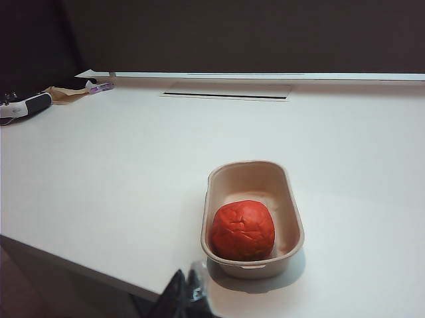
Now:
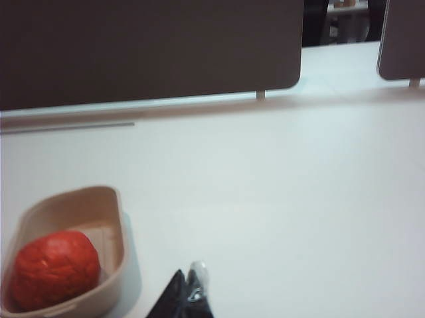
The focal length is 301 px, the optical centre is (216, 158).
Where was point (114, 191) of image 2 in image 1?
[282, 169]
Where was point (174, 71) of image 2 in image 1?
[337, 45]
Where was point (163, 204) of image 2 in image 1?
[321, 188]
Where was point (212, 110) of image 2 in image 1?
[371, 91]
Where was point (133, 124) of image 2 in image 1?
[285, 97]
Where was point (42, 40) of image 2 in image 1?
[215, 9]
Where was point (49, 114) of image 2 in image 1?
[209, 78]
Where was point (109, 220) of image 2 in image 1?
[271, 192]
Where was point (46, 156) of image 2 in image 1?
[211, 120]
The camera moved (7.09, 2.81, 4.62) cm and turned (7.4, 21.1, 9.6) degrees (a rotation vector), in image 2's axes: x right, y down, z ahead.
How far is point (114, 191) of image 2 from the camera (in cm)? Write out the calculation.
Same point in image 1: (282, 169)
Lens distortion: small
Without the rotation = (282, 169) rotated by (-7.4, -21.1, -9.6) degrees = (174, 206)
Disparity in x = 174 − 114 = 60 px
Pixels from centre = 174 − 216 = -42 px
Depth = (focal length × move right − pixels from centre × move ahead) / disparity = (301 × 7.09 − (-42) × 4.62) / 60 = (2134.09 − (-194.04)) / 60 = 2328.13 / 60 = 38.8 cm
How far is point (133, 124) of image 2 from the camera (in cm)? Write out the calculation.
Same point in image 1: (285, 97)
Lens distortion: small
Without the rotation = (285, 97) rotated by (-7.4, -21.1, -9.6) degrees = (165, 136)
Disparity in x = 165 − 133 = 32 px
Pixels from centre = 165 − 216 = -51 px
Depth = (focal length × move right − pixels from centre × move ahead) / disparity = (301 × 7.09 − (-51) × 4.62) / 32 = (2134.09 − (-235.62)) / 32 = 2369.71 / 32 = 74.1 cm
